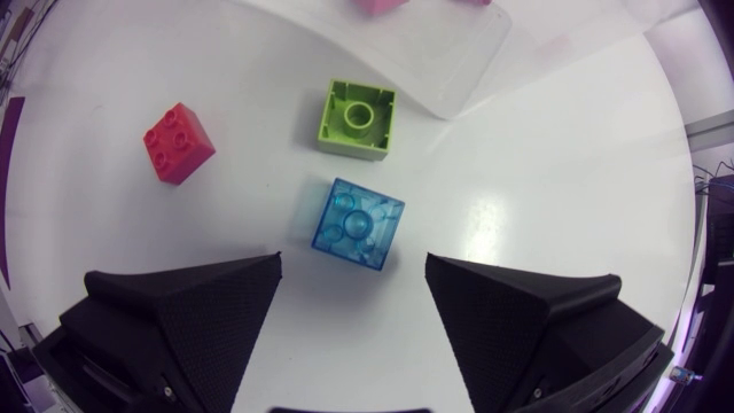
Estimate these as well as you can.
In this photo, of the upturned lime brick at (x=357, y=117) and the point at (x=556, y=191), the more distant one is the point at (x=556, y=191).
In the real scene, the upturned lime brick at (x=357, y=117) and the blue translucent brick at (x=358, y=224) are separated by 5.0 centimetres, point to point.
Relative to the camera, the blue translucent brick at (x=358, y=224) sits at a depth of 11.0 centimetres.
